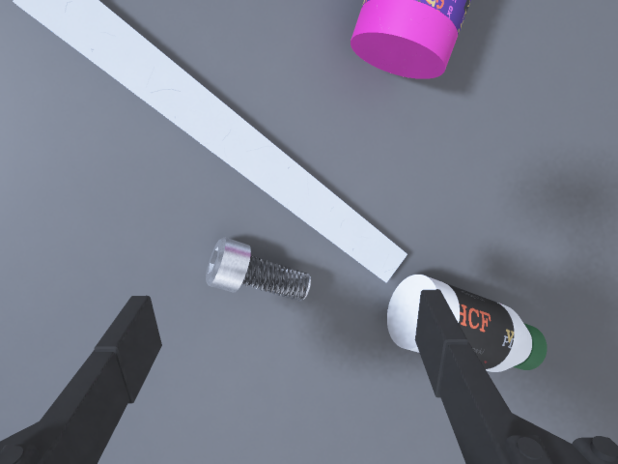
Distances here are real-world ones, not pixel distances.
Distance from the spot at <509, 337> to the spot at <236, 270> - 16 centimetres
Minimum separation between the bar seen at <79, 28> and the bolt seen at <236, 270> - 2 centimetres
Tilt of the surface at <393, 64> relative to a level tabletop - 90°
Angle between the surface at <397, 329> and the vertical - 0°
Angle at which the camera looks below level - 67°
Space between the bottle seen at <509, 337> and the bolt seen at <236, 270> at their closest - 6 centimetres
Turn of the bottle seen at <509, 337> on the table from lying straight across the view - 24°
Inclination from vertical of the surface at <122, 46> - 90°
